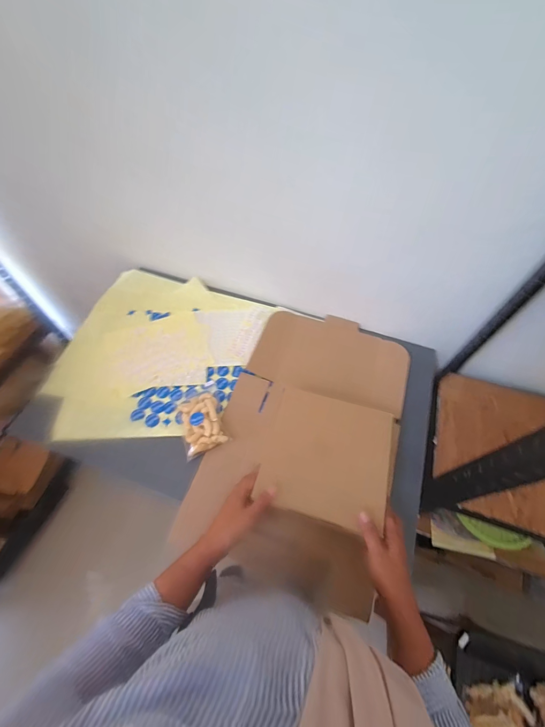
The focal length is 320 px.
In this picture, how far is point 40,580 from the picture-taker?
1.28 metres

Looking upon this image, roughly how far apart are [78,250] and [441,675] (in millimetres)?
1671

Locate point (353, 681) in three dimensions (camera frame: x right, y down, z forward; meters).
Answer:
(0.063, 0.246, 0.245)

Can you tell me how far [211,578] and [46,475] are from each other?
1.02 m

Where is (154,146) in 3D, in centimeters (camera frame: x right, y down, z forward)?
(-46.8, -86.4, 126.2)

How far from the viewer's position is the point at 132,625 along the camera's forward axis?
1.215ft

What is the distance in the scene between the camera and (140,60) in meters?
1.07

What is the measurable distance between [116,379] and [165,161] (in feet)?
3.49

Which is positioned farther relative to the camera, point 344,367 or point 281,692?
point 344,367

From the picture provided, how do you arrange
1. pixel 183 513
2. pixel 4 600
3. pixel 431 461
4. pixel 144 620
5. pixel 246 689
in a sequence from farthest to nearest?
1. pixel 4 600
2. pixel 431 461
3. pixel 183 513
4. pixel 144 620
5. pixel 246 689

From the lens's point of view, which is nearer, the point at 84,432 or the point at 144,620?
the point at 144,620

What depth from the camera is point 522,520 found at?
583 millimetres

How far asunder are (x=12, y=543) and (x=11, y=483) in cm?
22.7

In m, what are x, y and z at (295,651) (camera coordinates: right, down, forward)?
(0.019, 0.241, 0.265)

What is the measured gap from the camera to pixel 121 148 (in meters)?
1.23

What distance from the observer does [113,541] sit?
1.45 m

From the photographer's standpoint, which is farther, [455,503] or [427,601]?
[427,601]

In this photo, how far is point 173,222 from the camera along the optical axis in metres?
1.49

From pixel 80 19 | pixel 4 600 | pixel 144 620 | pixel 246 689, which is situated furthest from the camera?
pixel 4 600

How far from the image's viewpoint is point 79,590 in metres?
1.38

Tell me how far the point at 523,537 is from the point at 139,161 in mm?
1738

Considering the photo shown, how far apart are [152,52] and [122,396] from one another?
3.920 ft

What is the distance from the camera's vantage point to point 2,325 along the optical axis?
0.96 m
